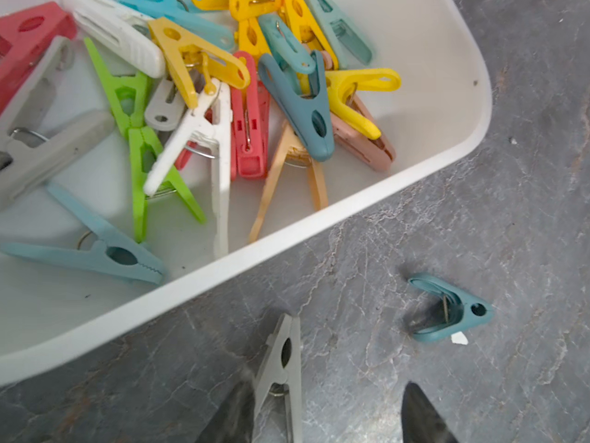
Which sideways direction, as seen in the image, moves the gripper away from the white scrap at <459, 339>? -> left
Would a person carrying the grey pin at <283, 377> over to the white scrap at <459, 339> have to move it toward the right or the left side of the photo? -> right
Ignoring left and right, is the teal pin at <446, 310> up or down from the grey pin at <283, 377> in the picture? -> up
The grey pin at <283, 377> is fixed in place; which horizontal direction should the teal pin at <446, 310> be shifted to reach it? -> left
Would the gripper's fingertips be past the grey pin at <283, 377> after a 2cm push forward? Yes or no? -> no
